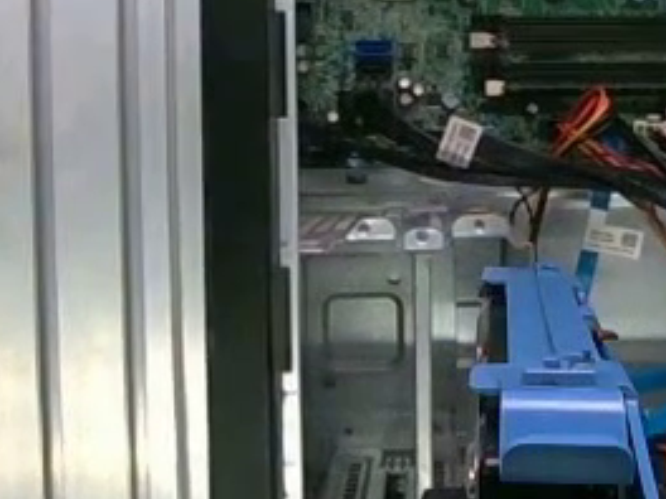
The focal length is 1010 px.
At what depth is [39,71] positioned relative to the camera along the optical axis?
0.479 meters

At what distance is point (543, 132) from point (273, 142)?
6.96 inches

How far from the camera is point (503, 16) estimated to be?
43.2 cm

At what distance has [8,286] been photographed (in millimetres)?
493

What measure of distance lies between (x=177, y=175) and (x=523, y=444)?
1.205 ft

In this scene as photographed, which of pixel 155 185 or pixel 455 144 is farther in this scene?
pixel 155 185

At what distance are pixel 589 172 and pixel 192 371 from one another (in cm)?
21.4

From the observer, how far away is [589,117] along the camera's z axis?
1.240 ft

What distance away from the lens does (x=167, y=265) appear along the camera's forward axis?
1.587 ft

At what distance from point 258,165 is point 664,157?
184 millimetres

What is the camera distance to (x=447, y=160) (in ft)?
1.248

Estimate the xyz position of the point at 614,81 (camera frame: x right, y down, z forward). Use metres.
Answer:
(0.124, -0.074, 0.427)

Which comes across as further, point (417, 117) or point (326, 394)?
point (326, 394)

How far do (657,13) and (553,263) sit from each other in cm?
12.4

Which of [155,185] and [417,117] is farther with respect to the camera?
[155,185]

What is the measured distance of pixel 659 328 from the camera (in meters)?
0.466

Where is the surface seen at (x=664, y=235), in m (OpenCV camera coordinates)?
(0.147, -0.005, 0.431)

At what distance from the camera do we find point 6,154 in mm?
486

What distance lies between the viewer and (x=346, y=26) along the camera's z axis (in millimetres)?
444

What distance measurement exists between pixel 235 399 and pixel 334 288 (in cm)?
17.3

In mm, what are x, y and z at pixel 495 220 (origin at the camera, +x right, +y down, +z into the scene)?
(51, -9, 312)

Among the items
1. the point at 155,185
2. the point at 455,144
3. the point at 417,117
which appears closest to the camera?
the point at 455,144

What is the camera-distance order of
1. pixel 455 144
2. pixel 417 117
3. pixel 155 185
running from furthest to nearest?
pixel 155 185, pixel 417 117, pixel 455 144
